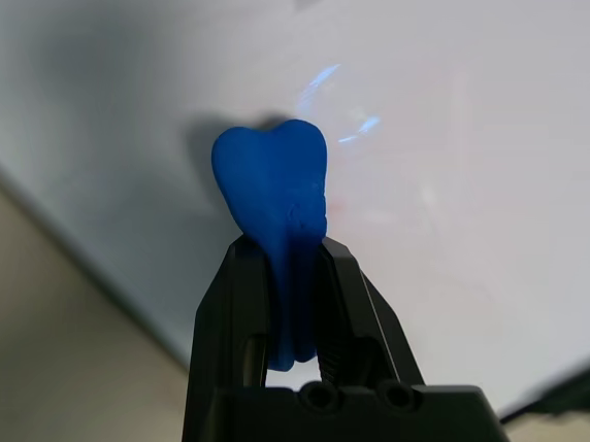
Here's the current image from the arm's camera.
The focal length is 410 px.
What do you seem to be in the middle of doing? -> I seem to be picking up or moving an item, possibly to wipe the surface with it.
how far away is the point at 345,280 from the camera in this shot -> approx. 10.1 cm
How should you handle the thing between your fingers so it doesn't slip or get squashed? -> Keep a steady, moderate grip on its narrow middle and avoid squeezing harder than needed.
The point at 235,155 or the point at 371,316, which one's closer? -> the point at 371,316
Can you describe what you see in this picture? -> A black gripper is holding a blue, bone-shaped item over a smooth, pale surface with a couple of bluish glints on it.
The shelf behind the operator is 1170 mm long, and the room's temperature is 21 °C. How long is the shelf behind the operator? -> 1170 mm
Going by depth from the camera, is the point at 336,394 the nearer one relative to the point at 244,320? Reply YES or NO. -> YES
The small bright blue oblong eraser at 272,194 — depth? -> approx. 11.7 cm
